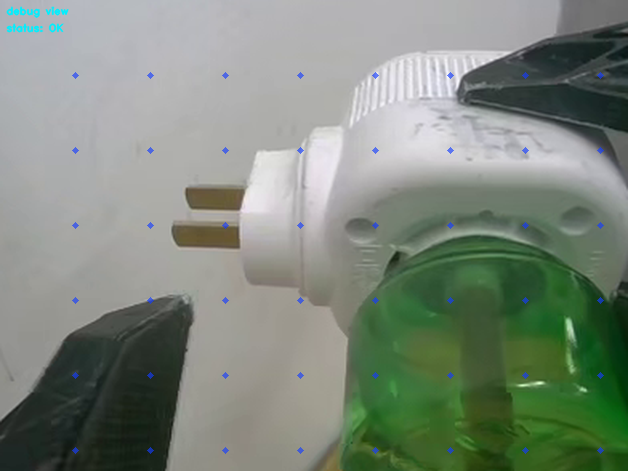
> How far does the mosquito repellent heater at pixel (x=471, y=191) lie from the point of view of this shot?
The mosquito repellent heater at pixel (x=471, y=191) sits about 8.9 cm away.
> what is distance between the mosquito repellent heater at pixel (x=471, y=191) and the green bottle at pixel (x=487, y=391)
Somewhere around 2.9 cm.
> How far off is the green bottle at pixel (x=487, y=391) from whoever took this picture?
It's about 7.6 cm away.
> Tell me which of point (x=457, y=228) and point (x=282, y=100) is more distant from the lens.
Probably point (x=282, y=100).
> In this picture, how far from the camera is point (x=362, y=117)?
That's 10.3 cm.
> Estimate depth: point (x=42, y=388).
Depth: 6.9 cm.
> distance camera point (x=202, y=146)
The camera is 22.8 cm from point (x=202, y=146).
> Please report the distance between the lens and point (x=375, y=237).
9.5 cm from the camera.
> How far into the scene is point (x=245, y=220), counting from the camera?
Estimated at 10.2 cm.
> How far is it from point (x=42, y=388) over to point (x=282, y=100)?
That's roughly 20.6 cm.
